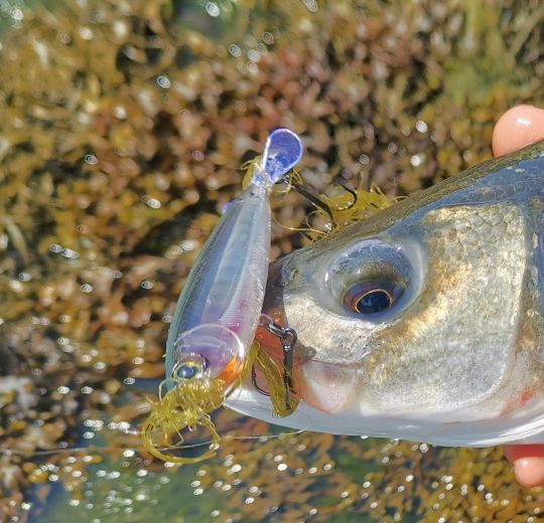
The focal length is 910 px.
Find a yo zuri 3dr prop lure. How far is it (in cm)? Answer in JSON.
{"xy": [221, 310], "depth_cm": 25.7}
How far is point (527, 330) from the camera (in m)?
0.269
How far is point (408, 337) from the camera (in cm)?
26.8
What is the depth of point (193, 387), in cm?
25.1
